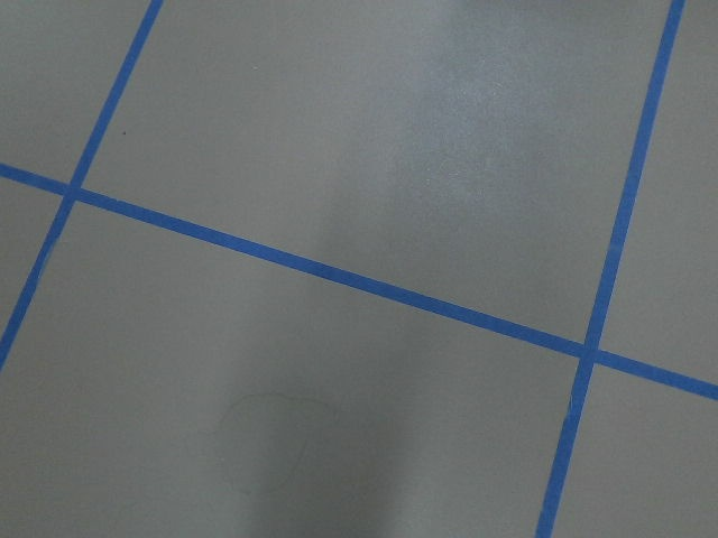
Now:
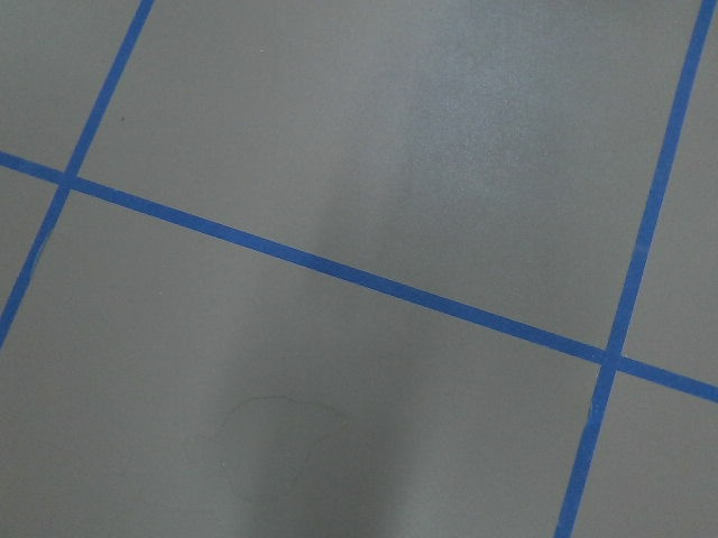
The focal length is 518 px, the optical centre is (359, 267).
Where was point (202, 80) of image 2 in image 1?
[199, 95]
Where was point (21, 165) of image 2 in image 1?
[28, 178]
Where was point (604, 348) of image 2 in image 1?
[582, 342]
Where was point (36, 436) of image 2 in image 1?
[43, 436]
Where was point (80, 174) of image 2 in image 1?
[84, 186]
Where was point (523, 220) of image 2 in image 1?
[504, 222]
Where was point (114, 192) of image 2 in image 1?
[117, 202]
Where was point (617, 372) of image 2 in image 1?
[595, 365]
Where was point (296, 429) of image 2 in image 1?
[292, 425]
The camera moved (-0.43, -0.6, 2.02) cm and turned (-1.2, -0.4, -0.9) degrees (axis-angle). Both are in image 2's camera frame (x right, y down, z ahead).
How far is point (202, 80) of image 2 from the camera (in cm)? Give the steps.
In image 1: (199, 95)
Lens distortion: small
Without the rotation = (199, 95) rotated by (1.2, 0.4, 0.9) degrees = (205, 81)
Shift in x = 205 - 202 = 3 px, too small to triangulate
Depth by eye ≈ 38.4 cm
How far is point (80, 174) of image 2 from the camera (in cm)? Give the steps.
In image 1: (84, 186)
Lens distortion: small
Without the rotation = (84, 186) rotated by (1.2, 0.4, 0.9) degrees = (89, 171)
Shift in x = 89 - 80 = 9 px, too small to triangulate
Depth by eye ≈ 37.8 cm
